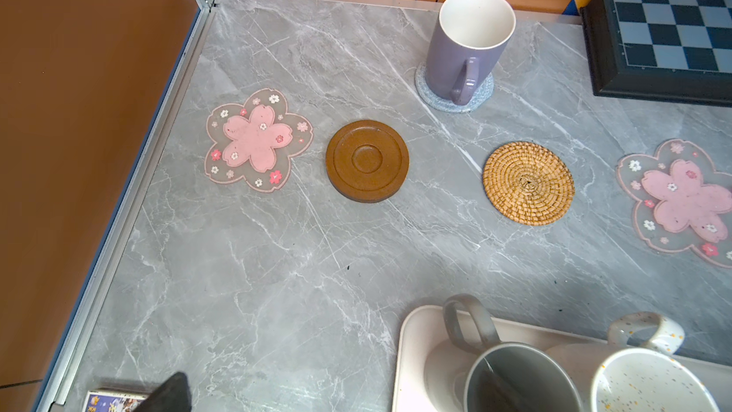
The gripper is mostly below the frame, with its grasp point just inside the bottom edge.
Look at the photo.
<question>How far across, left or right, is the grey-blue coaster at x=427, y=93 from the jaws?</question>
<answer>My estimate is 14.0 cm right.</answer>
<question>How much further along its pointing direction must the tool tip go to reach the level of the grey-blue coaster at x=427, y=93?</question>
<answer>38.5 cm.</answer>
